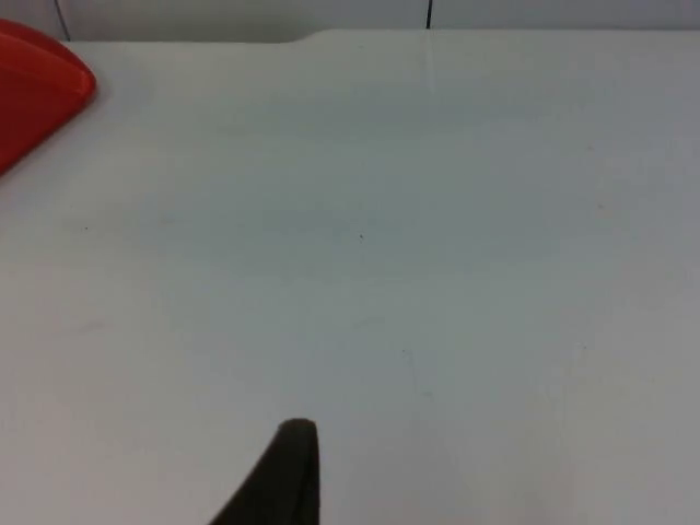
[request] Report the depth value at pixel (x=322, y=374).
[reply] 44.2 centimetres
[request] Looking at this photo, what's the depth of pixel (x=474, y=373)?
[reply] 44.2 centimetres
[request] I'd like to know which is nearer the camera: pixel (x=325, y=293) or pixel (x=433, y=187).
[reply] Pixel (x=325, y=293)
